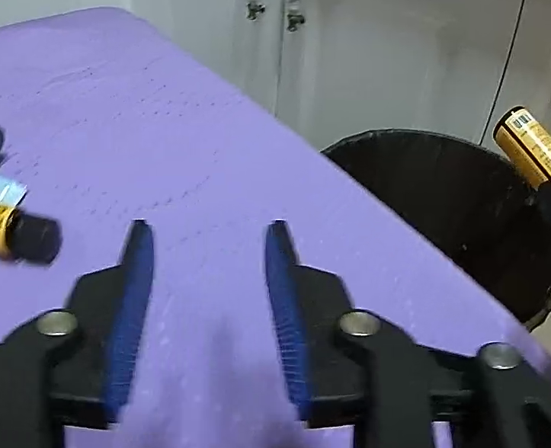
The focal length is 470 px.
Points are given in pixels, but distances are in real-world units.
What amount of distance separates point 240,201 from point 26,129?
0.483 ft

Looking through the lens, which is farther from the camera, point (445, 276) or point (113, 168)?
point (113, 168)

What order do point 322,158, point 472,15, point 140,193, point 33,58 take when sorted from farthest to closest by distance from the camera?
point 472,15, point 33,58, point 322,158, point 140,193

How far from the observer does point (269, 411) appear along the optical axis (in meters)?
0.164

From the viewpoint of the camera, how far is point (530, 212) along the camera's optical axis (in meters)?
0.451

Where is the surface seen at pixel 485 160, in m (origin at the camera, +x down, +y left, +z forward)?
(-0.060, -0.237, 0.490)

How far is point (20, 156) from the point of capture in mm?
244

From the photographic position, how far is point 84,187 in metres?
0.232

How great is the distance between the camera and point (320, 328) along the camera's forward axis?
89mm

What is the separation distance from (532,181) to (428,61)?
1.328ft

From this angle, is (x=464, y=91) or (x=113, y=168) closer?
(x=113, y=168)

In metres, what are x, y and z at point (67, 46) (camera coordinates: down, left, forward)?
(-0.147, 0.177, 0.351)

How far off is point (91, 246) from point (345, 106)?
0.552 meters

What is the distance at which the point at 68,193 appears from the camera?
8.98 inches

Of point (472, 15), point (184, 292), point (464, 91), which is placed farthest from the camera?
point (464, 91)

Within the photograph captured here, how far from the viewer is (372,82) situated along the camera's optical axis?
2.082ft

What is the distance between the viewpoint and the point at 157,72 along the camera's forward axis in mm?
326

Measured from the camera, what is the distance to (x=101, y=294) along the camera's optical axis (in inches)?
3.63

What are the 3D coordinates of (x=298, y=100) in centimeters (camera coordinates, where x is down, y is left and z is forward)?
(-19.7, -3.9, 74.3)

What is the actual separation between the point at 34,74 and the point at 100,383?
0.318m

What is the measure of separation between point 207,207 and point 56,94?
0.513 feet

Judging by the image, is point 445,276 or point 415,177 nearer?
point 445,276

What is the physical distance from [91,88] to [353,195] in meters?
0.194
